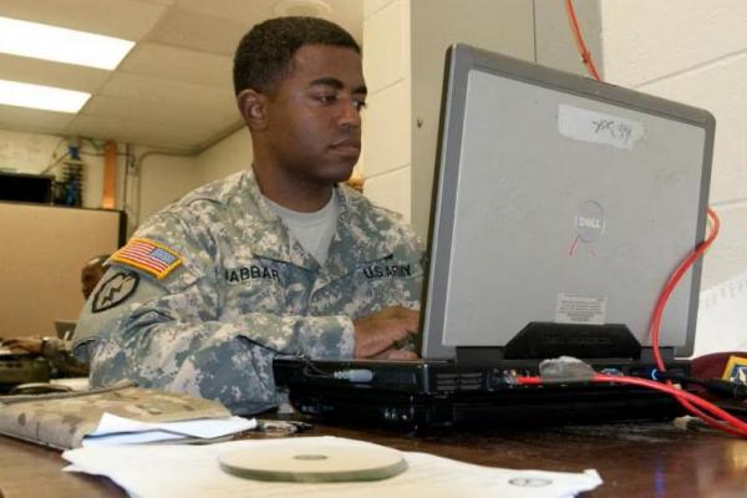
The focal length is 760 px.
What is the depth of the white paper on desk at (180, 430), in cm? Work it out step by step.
Edge pixels: (89, 432), (257, 425)
True size ≈ 13.3 cm
Apparent size = sqrt((257 - 89)^2 + (432 - 425)^2) = 168 px
Distance = focal length * true size / apparent size = 760 * 13.3 / 168 = 60.2 cm
